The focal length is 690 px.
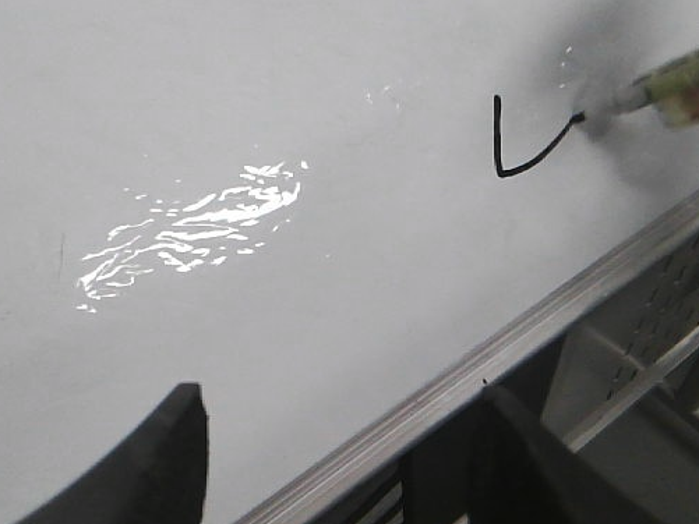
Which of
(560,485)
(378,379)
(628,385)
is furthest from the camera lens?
(628,385)

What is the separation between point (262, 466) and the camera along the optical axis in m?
0.28

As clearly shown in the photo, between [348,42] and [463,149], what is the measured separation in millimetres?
74

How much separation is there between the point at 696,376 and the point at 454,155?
3.095ft

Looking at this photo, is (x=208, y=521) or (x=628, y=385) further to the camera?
(x=628, y=385)

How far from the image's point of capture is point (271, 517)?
28.4 cm

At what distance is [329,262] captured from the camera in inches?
11.54

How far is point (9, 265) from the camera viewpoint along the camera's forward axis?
238 mm

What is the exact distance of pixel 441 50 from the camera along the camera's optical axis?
312 mm

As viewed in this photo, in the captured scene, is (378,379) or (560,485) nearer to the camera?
(560,485)

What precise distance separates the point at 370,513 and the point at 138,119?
0.30 metres

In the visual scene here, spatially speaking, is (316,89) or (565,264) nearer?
(316,89)

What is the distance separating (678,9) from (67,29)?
0.32m

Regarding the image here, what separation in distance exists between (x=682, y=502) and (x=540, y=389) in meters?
0.78

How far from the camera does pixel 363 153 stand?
297 mm

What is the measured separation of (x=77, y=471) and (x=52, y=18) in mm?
162

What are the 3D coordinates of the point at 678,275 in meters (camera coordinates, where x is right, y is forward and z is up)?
(0.293, 0.622, -0.011)

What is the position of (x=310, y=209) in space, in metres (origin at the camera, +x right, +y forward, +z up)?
(-0.016, 0.288, 0.022)

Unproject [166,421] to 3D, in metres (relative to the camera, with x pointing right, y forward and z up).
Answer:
(-0.025, 0.095, -0.022)

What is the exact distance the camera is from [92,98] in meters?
0.25

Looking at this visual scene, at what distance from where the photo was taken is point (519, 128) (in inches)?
13.16

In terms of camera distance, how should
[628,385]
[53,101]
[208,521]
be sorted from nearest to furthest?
[53,101], [208,521], [628,385]

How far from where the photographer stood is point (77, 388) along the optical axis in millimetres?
251
